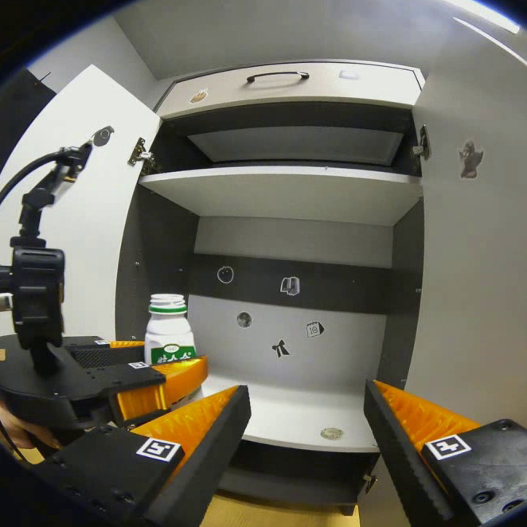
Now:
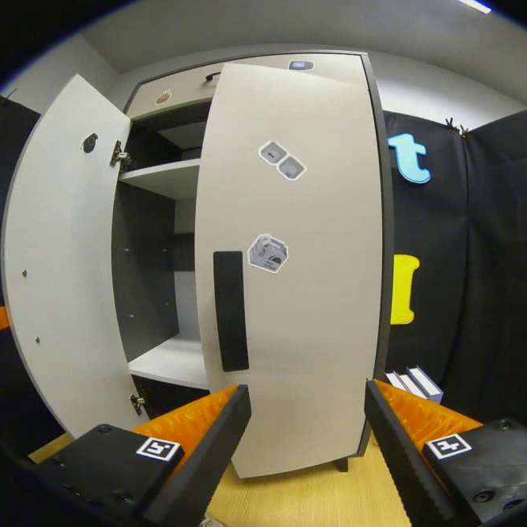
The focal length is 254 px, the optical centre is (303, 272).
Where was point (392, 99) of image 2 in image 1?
hidden
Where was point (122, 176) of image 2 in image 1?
[142, 178]
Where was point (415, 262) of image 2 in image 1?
hidden
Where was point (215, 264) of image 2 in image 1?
moved
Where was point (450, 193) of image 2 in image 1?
hidden
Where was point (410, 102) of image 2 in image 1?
hidden
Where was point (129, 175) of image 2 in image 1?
[151, 178]
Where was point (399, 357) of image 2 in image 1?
hidden
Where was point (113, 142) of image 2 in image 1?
[135, 139]
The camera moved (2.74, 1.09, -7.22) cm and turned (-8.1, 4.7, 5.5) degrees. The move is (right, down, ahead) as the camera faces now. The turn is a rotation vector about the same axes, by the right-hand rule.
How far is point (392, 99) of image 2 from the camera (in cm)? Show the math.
In image 1: hidden, so can't triangulate
Depth by eye: about 90.1 cm
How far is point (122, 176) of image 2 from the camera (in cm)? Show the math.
In image 1: (142, 178)
Lens distortion: too large to triangulate
Depth by eye: about 38.6 cm
